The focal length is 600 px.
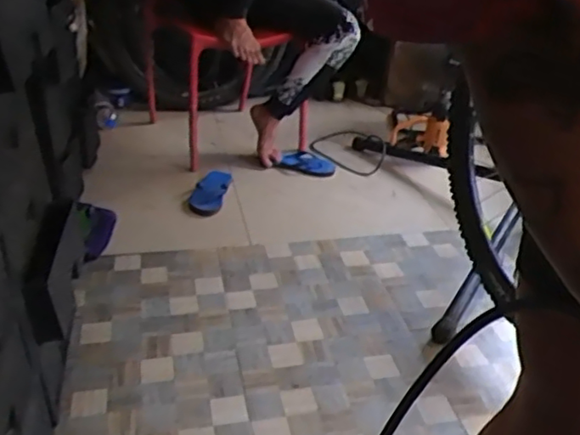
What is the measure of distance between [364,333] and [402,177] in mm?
924

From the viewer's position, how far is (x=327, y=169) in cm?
219.7

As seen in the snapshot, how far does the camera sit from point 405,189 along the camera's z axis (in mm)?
2127

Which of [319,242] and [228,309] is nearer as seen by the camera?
[228,309]

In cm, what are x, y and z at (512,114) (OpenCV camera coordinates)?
(12.0, -5.6, 32.6)

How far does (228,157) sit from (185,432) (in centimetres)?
125.3

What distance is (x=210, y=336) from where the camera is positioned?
134.3 cm

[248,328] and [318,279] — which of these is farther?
[318,279]

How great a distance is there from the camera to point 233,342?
1333mm

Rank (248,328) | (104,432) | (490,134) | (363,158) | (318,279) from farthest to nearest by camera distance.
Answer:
(363,158) > (318,279) > (248,328) > (104,432) > (490,134)

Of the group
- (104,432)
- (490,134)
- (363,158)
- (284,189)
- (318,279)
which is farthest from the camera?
(363,158)

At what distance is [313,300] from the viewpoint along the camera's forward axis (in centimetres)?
151.7

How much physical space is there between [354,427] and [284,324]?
1.095 feet

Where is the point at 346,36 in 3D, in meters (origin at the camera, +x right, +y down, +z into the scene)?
(0.189, -0.612, 2.037)

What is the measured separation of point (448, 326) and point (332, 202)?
66.5 centimetres

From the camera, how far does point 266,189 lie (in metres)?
2.01

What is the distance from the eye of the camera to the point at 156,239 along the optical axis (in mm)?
1593

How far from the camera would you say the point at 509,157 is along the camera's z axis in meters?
0.33

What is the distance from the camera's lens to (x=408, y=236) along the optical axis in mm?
1813

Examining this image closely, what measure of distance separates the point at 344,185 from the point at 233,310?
78.3 centimetres

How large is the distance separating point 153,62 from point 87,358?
65.75 inches

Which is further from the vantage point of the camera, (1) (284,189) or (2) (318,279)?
(1) (284,189)

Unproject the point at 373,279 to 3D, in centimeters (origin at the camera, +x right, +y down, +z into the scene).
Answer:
(22.3, 16.7, 161.7)
